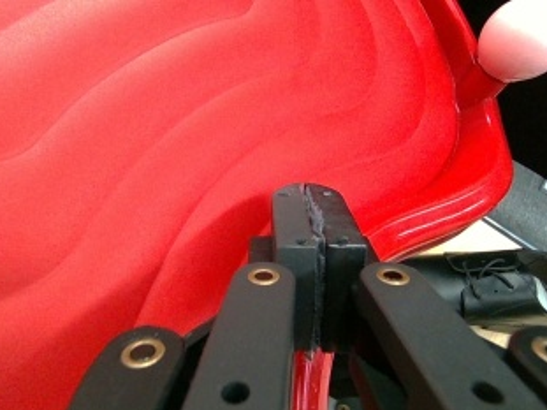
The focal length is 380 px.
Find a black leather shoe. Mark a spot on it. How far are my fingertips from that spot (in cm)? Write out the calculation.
Where the fingertips would meet: at (299, 218), depth ≈ 11.2 cm
Black leather shoe: at (517, 287), depth ≈ 39.5 cm
Forward = object depth - fingertip depth = 39.5 - 11.2 = 28.3 cm
Right of the fingertips ≈ 25.3 cm
Down from the fingertips ≈ 7.8 cm
Straight-line distance = √(forward² + right² + down²) = √(28.3² + 25.3² + 7.8²) = 38.8 cm
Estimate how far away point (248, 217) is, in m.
0.10
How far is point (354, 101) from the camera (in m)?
0.14
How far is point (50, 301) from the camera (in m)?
0.08
